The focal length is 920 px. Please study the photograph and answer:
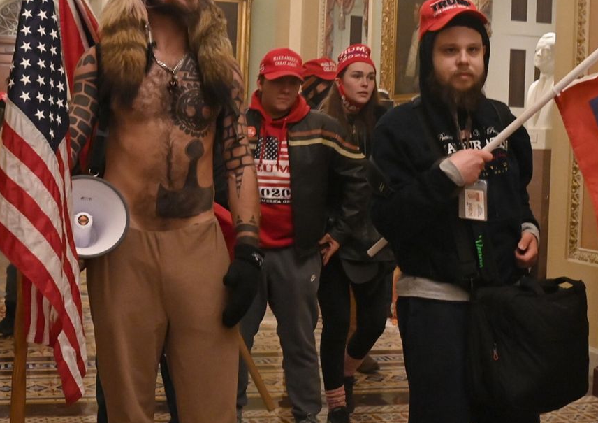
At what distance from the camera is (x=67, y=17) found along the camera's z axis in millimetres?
3233

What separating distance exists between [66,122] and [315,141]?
1739 millimetres

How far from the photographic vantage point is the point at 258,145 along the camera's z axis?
14.4 feet

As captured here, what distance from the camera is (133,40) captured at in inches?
114

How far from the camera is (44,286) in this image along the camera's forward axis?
2727mm

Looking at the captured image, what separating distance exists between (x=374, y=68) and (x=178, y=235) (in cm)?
267

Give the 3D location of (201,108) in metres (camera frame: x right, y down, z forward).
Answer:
(-0.32, -0.34, 3.00)

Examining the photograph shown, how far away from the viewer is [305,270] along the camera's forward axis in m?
4.38

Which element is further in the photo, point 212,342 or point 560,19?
point 560,19

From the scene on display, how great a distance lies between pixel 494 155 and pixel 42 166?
1.44 m

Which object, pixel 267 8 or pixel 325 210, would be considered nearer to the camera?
pixel 325 210

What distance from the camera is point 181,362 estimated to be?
9.61ft

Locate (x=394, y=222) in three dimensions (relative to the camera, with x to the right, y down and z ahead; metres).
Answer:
(0.30, 0.03, 2.93)

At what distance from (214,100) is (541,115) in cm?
492

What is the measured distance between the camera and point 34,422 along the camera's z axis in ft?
15.3

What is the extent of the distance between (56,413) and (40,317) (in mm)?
2173

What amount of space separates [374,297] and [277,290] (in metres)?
0.63

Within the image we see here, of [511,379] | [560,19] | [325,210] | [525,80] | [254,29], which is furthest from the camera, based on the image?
[254,29]

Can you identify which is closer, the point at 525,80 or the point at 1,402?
the point at 1,402

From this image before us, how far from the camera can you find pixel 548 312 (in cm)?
283

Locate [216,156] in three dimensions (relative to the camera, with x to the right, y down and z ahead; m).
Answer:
(-0.29, -0.19, 3.19)

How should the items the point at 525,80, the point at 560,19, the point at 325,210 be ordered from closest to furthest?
the point at 325,210
the point at 560,19
the point at 525,80

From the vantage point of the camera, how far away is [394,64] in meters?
10.5
